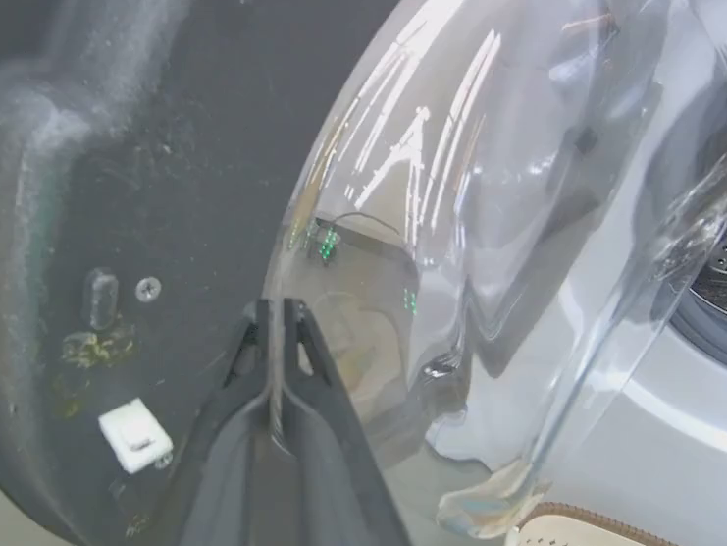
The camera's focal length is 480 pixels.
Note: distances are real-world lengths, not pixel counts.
distance from point (717, 389) to point (589, 504)? Reply in plain English. Somewhere around 208 millimeters.
Give me the depth of point (692, 335). Reply in plain English. Depth: 507 millimeters.
Straight-line distance, point (692, 335) to point (23, 535)? Reply in plain English. roughly 785 millimeters
Looking at this photo, would you say point (589, 504) is nearer to the camera than point (704, 417)? Write 1 for yes and 0 for no. 0
Check whether the distance from the camera to point (717, 389) is below 200 millimeters. Write 1 for yes and 0 for no. 0
What's the range from the camera to point (693, 364)? Reply in plain English. Approximately 518 millimeters.
In this picture, how far from the camera is point (23, 535)? Reply in plain English. Somewhere near 526 millimeters.
